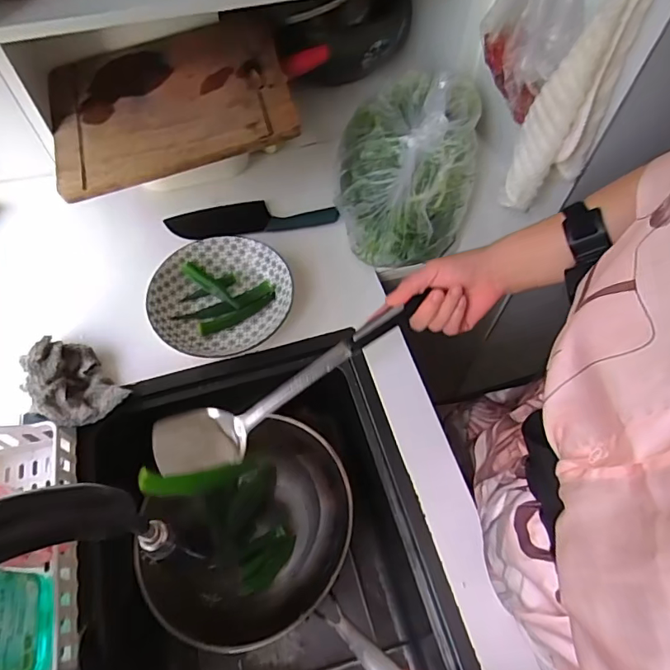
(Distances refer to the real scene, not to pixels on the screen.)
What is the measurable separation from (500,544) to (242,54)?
2.573 feet

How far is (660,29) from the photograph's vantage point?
0.53 meters

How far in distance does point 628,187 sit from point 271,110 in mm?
501

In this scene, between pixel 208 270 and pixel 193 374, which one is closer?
pixel 193 374

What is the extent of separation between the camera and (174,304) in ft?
2.31

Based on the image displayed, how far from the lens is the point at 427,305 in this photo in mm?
525

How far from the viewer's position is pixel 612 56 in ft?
1.83

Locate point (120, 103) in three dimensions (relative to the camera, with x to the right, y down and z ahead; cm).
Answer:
(-33.0, -35.6, 74.3)

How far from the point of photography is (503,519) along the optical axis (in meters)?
0.43

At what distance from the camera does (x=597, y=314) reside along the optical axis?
11.90 inches

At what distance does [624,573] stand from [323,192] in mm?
711

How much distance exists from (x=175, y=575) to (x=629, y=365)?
2.083 ft

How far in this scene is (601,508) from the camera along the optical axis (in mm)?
305

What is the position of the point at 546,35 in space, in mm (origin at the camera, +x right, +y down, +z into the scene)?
(282, -399, 645)

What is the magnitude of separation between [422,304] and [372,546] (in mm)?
417

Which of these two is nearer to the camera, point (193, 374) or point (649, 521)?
point (649, 521)

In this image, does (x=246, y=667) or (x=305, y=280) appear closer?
(x=246, y=667)

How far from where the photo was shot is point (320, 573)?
68.0 centimetres

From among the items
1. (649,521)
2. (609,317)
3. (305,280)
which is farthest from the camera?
(305,280)

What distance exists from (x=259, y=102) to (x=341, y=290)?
322 mm

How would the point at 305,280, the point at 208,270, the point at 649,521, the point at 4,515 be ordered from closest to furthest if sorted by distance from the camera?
1. the point at 4,515
2. the point at 649,521
3. the point at 208,270
4. the point at 305,280

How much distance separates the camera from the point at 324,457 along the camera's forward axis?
74.3cm

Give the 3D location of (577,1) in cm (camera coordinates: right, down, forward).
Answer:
(31.1, -42.8, 61.9)
